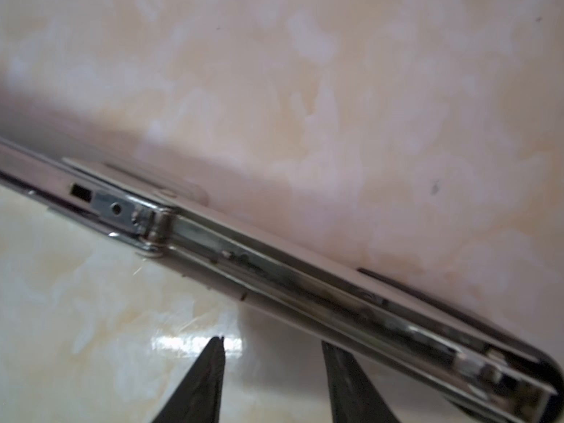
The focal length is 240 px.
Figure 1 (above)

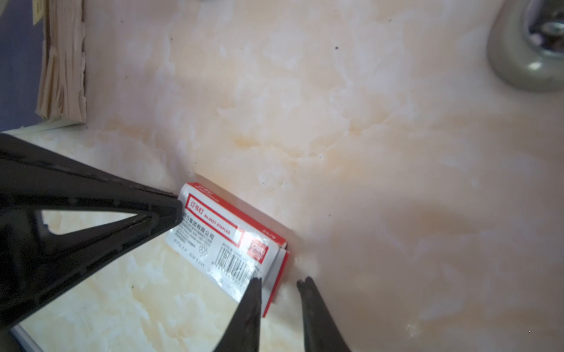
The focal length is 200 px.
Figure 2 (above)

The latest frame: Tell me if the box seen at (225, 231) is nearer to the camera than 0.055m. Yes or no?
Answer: No.
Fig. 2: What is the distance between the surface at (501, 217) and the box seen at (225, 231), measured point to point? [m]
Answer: Approximately 0.127m.
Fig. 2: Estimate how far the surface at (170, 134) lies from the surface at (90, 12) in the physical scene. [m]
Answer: I get 0.131m.
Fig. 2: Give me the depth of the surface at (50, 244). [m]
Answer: Close to 0.099m.
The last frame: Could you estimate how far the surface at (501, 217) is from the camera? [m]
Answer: About 0.081m.
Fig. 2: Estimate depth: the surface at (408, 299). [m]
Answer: 0.092m, roughly.
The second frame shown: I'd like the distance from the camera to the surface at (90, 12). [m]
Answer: It's 0.163m away.
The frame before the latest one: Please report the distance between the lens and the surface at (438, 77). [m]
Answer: Roughly 0.103m.
